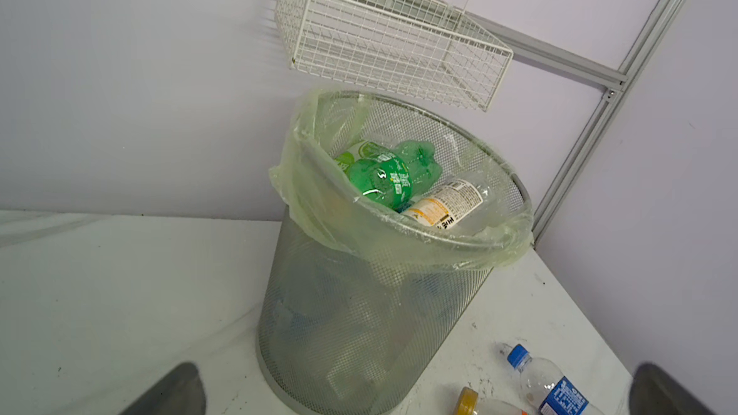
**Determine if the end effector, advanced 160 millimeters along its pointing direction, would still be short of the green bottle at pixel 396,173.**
Yes

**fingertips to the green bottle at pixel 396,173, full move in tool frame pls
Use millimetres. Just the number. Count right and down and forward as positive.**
[-21, 128, 315]

